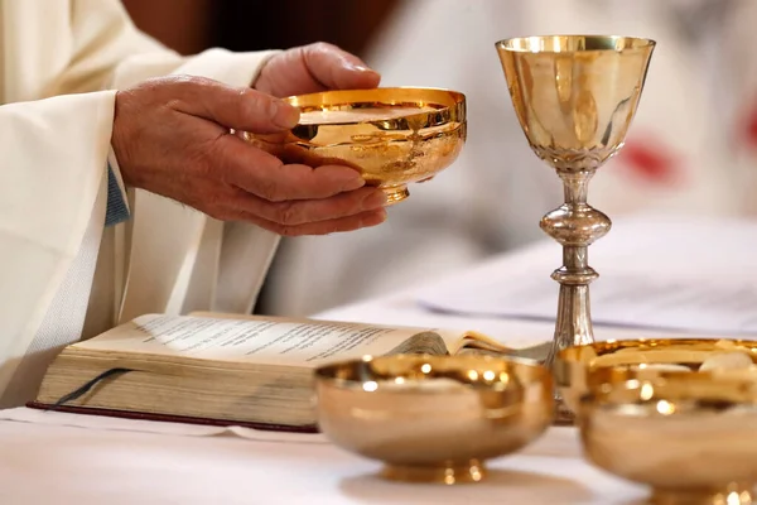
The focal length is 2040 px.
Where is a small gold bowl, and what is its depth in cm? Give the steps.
Location: (434, 413)
Endpoints: (318, 413), (553, 410)
Span in pixels = sqrt((553 - 318)**2 + (413 - 410)**2) = 235 px
Real span ~ 12.3 cm
Distance = focal length * real span / span in pixels = 2040 * 12.3 / 235 = 106.8 cm
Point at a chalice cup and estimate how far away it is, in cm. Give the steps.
Location: (575, 145)
Endpoints: (568, 422), (575, 35)
Span in pixels = sqrt((575 - 568)**2 + (422 - 35)**2) = 387 px
Real span ~ 23.6 cm
Distance = focal length * real span / span in pixels = 2040 * 23.6 / 387 = 124.4 cm
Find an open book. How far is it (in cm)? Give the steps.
Location: (227, 366)
Endpoints: (42, 385), (545, 344)
Span in pixels = sqrt((545 - 42)**2 + (385 - 344)**2) = 505 px
Real span ~ 32.1 cm
Distance = focal length * real span / span in pixels = 2040 * 32.1 / 505 = 129.7 cm
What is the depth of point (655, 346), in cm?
118.3
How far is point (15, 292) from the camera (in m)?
1.416
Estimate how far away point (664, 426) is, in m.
1.004
